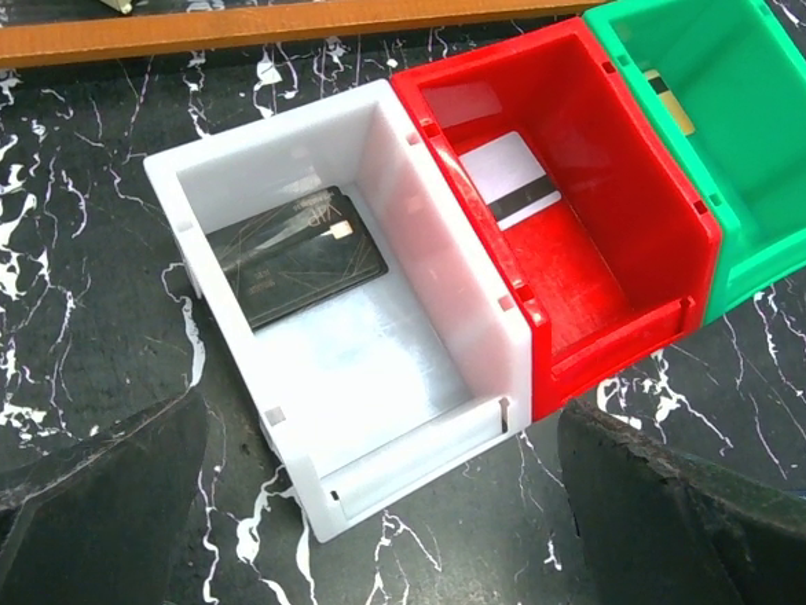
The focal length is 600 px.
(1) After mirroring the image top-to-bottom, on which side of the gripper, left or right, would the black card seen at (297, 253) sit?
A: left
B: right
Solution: A
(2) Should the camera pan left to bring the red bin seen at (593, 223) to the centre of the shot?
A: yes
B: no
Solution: B
